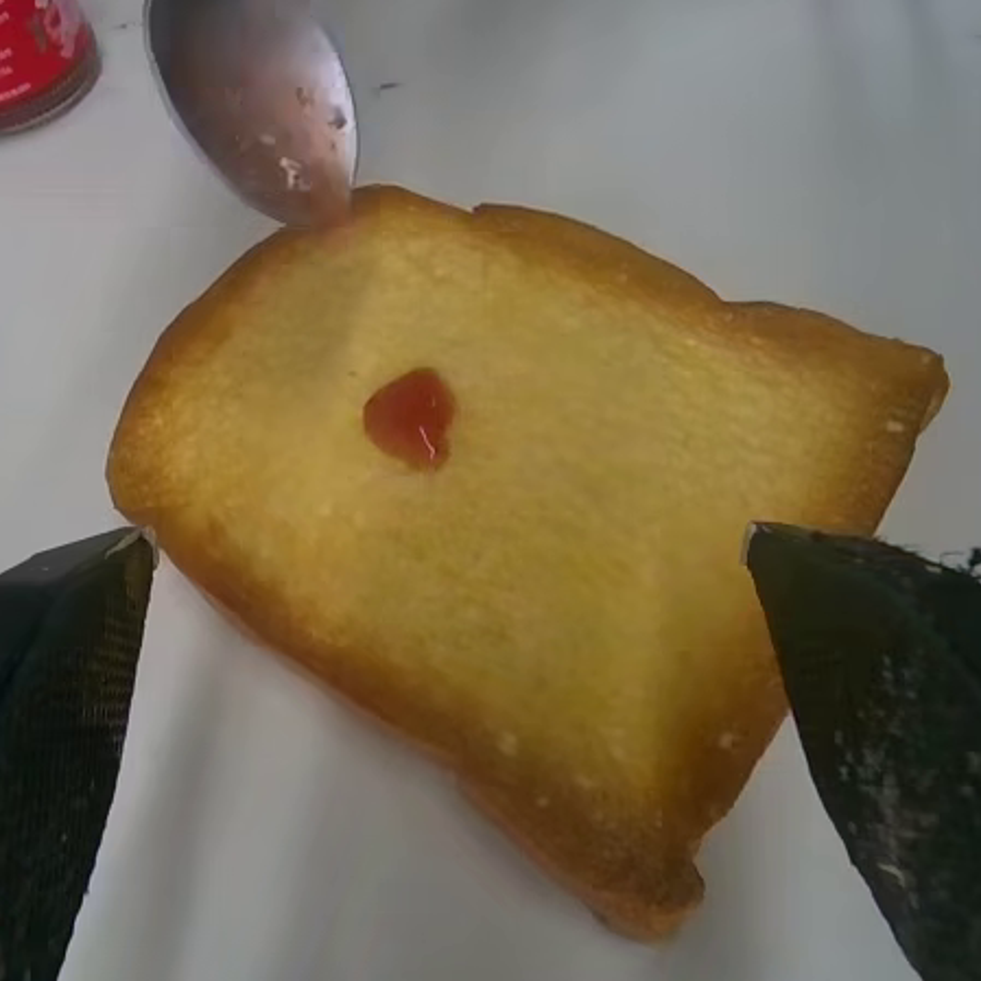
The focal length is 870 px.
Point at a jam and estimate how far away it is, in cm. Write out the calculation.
Pixel: (407, 418)
Edges: (379, 448), (453, 398)
Size in the image = sqrt((453 - 379)^2 + (448 - 398)^2) = 89 px
Physical size: about 1.7 cm
Distance from the camera = focal length * physical size / size in the image = 870 * 1.7 / 89 = 16.6 cm
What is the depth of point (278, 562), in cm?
15.2
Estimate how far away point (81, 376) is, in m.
0.205
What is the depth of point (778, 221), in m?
0.196
